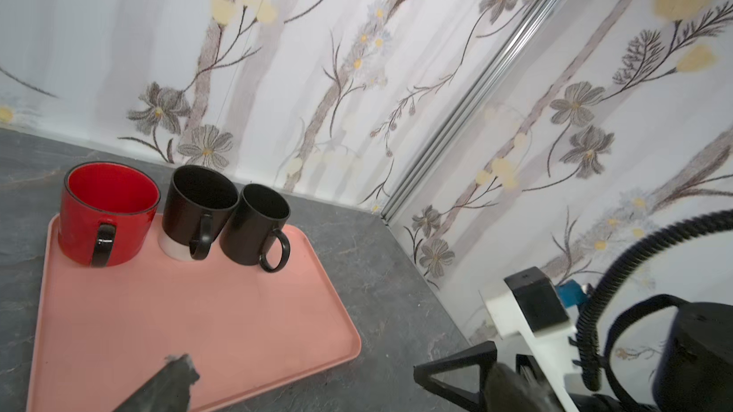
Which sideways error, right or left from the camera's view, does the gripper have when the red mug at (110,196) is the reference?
right
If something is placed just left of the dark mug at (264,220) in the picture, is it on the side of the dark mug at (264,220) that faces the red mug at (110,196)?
yes
